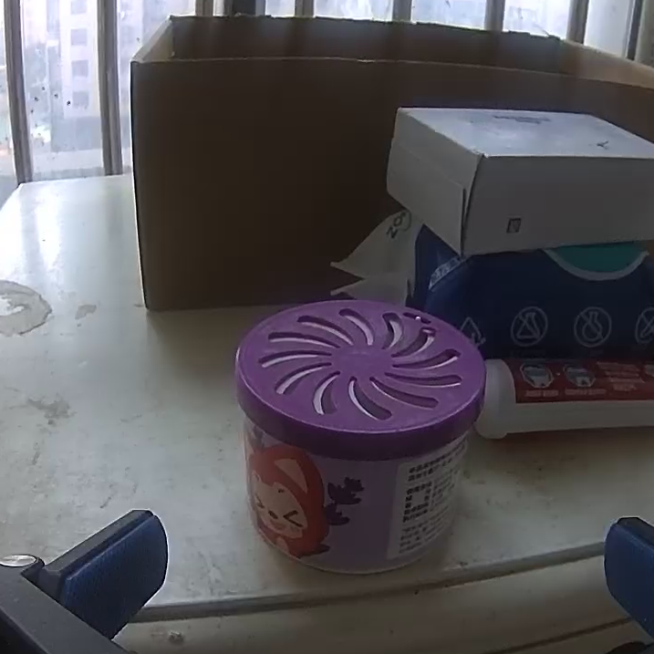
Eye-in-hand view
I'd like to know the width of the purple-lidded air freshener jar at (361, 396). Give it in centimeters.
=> The purple-lidded air freshener jar at (361, 396): about 5.1 cm.
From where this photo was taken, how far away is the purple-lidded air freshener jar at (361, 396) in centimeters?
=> 15.0 cm.
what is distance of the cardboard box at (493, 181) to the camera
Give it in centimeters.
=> 19.2 cm.
